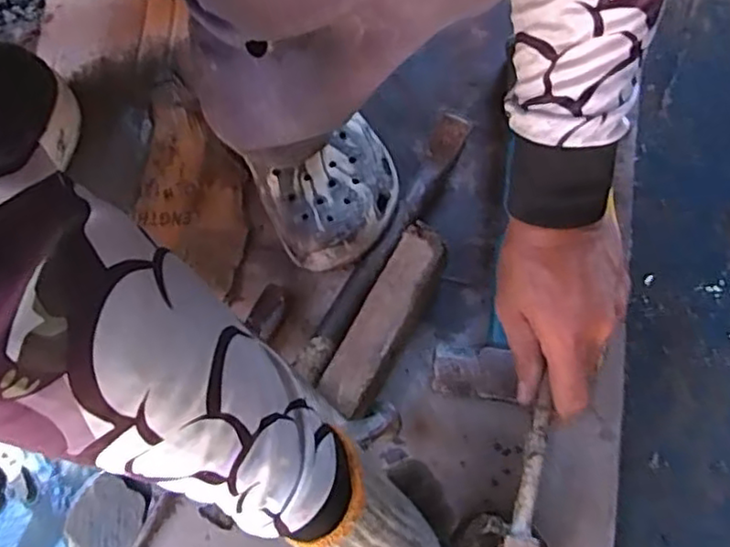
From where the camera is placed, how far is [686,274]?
1.838 ft

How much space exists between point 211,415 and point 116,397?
4.3 cm

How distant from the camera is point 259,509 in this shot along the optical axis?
0.308m

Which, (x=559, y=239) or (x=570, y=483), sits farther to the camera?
(x=570, y=483)

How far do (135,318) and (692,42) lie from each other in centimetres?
59.1

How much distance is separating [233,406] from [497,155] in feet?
1.230

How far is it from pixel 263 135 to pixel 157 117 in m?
0.249

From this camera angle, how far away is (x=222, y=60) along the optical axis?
444mm

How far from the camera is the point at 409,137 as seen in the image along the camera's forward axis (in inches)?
23.20

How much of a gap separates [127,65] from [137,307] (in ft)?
1.532

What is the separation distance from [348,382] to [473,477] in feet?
0.415

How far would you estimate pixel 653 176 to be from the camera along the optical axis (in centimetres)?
58.1

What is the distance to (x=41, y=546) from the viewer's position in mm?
532

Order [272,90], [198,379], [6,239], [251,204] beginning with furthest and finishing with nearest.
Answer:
1. [251,204]
2. [272,90]
3. [198,379]
4. [6,239]

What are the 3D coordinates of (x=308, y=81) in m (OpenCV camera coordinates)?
(-0.028, -0.096, 0.333)

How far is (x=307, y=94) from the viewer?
1.110 ft

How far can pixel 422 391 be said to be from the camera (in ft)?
1.755

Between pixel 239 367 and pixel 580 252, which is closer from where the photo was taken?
pixel 239 367

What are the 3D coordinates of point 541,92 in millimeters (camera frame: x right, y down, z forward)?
(102, -104, 382)

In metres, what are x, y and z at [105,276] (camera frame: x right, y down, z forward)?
(-0.096, 0.001, 0.244)

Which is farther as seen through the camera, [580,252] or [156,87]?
[156,87]

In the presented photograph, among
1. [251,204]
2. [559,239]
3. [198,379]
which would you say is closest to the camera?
[198,379]

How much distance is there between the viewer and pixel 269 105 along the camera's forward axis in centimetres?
39.0
